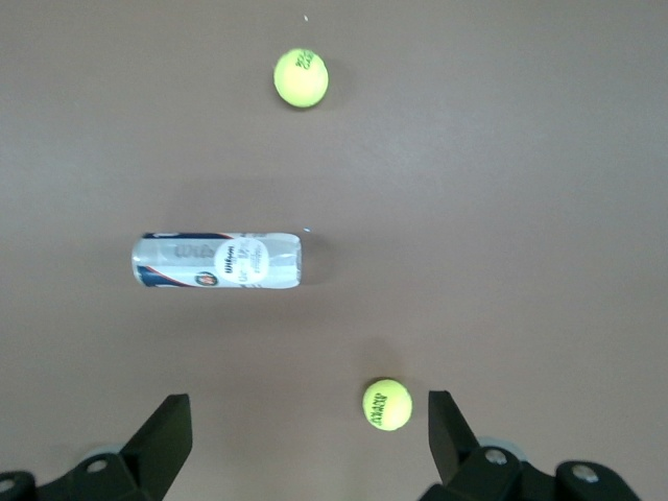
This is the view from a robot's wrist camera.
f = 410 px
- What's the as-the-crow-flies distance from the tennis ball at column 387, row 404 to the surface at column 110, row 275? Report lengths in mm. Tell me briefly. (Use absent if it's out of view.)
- Around 444 mm, point to point.
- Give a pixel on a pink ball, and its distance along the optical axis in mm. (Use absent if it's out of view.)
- absent
